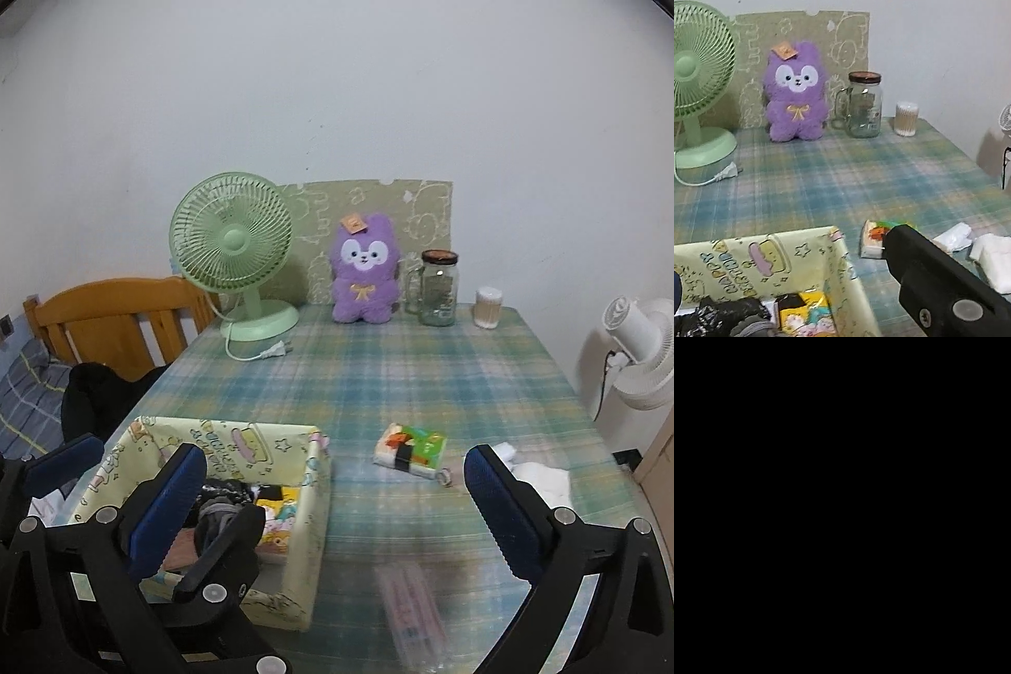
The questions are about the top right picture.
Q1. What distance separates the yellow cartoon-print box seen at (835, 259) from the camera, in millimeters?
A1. 245 millimeters.

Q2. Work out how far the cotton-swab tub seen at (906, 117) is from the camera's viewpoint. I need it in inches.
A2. 24.6 inches.

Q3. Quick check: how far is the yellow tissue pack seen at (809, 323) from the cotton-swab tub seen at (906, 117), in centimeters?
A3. 53.0 centimeters.

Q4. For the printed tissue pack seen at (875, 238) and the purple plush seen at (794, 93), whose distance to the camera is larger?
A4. The purple plush.

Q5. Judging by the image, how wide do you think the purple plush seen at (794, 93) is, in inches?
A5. 5.3 inches.

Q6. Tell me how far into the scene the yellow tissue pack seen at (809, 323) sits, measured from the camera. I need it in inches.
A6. 9.6 inches.

